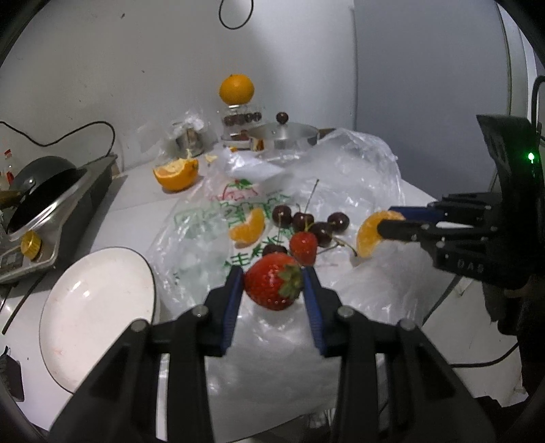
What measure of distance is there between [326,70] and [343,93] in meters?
0.141

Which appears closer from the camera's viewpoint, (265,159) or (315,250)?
(315,250)

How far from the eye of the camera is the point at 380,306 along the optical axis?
0.169 meters

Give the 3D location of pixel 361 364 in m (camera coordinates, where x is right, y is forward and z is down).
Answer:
(0.028, 0.049, 0.044)

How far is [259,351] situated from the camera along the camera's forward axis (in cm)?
14.5

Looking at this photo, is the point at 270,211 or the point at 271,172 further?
the point at 270,211

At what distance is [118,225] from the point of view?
30.0 centimetres

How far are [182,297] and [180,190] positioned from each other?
0.254 m

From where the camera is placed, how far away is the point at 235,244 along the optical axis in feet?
0.826

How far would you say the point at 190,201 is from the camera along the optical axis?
0.238m

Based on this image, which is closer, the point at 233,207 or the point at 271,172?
the point at 271,172

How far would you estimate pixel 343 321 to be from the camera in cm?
7.2

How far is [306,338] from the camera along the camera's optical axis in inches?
6.05

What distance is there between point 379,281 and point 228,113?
1.726ft

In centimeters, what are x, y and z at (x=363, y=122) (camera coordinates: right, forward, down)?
(29.8, 58.0, -31.7)

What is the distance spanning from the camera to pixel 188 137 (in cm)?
49.6

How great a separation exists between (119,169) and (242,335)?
0.658m

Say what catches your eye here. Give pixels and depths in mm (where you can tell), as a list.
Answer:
- whole orange (237, 89): 451 mm
- glass jar (240, 121)
- half-peeled orange (175, 174): 344 mm
- crinkled plastic bag (358, 177): 272 mm
- large strawberry (273, 285): 102 mm
- lidded steel pot (283, 135): 422 mm
